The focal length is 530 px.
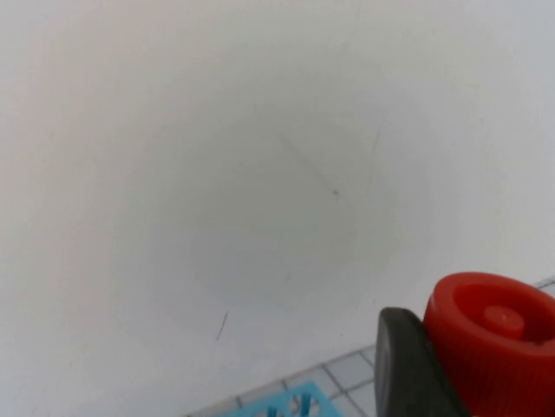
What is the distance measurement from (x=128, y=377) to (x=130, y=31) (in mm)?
282

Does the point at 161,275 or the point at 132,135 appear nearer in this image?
the point at 132,135

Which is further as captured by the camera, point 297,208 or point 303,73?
point 297,208

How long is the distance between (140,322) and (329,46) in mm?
271

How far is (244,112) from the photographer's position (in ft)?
1.332

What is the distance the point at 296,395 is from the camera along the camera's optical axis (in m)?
0.431

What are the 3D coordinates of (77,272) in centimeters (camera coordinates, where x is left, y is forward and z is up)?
(14.9, 39.3, -4.4)

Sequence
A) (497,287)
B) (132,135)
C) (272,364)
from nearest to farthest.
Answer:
(497,287) → (132,135) → (272,364)

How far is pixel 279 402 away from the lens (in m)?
0.416

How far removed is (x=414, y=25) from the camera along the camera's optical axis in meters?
0.448

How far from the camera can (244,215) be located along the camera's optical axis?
44.4cm

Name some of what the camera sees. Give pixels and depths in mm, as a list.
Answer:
- red cap [490,343]: 93 mm

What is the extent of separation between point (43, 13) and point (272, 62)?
0.159 metres

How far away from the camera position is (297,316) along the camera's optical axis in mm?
521

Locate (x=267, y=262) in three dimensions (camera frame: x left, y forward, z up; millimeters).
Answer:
(11, 476, -45)

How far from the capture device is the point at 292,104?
1.389 ft

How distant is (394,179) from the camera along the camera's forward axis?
1.671ft

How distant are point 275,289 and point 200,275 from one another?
0.263 ft
